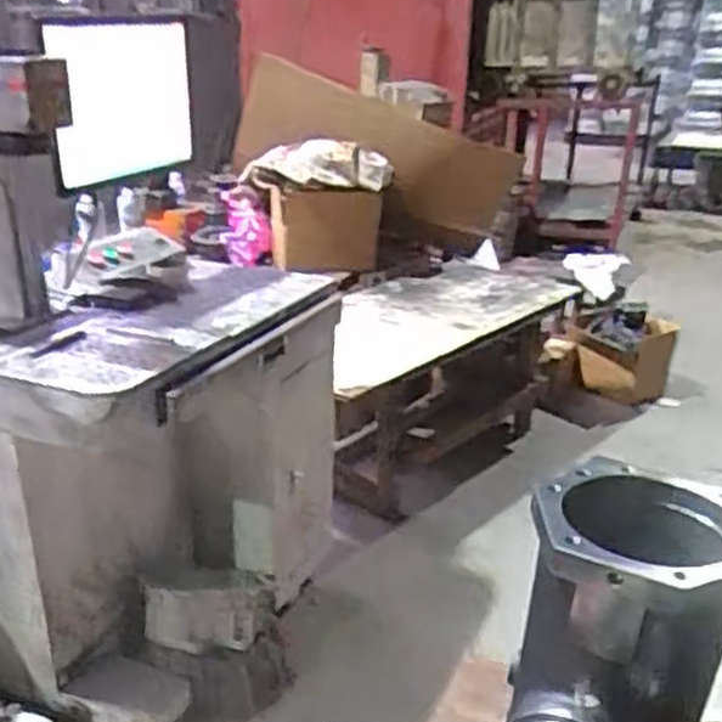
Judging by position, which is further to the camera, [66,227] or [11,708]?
[66,227]

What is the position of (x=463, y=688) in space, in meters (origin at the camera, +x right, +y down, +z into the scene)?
(0.143, 0.447, 1.162)

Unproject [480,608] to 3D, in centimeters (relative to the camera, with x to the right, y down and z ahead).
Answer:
(29.0, 59.4, 207.5)

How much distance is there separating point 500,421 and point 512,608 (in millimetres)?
752

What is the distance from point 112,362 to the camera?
1424mm

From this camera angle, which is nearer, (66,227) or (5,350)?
(5,350)

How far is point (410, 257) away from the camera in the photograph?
2838mm

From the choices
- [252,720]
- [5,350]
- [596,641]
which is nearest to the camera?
[596,641]

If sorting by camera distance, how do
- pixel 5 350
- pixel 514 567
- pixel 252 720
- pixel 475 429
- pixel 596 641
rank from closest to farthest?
1. pixel 596 641
2. pixel 5 350
3. pixel 252 720
4. pixel 514 567
5. pixel 475 429

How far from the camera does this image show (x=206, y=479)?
5.843ft

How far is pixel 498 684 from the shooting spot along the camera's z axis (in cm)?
115.1

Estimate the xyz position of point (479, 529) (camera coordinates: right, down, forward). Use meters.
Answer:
(0.301, 0.430, 2.228)

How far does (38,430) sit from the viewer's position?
4.463ft

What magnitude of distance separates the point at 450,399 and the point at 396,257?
45.9cm

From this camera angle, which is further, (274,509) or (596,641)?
(274,509)

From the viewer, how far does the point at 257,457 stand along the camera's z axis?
1.760 metres

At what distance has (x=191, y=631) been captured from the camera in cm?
169.1

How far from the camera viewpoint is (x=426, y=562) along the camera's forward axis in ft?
7.332

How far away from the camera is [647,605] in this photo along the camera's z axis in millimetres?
668

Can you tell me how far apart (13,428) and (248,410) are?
18.25 inches

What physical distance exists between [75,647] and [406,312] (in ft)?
4.421

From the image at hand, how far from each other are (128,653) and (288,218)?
1553mm

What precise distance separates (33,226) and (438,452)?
1.260 metres
